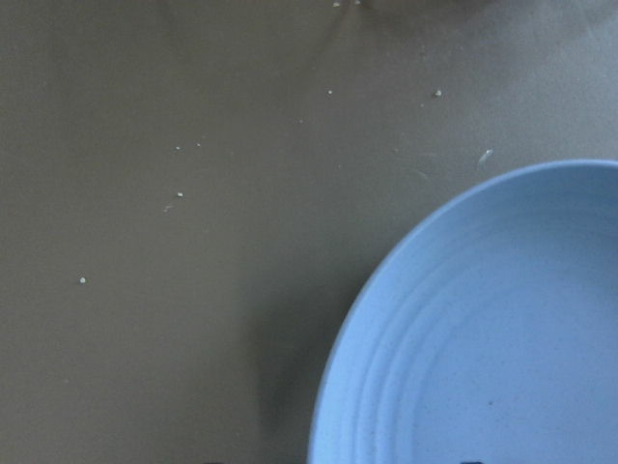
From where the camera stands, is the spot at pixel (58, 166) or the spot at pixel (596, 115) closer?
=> spot at pixel (58, 166)
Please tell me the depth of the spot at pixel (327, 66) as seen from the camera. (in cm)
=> 20
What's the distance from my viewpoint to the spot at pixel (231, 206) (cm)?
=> 18
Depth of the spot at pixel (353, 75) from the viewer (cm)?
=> 20
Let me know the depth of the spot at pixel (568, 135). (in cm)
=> 21
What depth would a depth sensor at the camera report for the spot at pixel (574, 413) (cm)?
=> 19
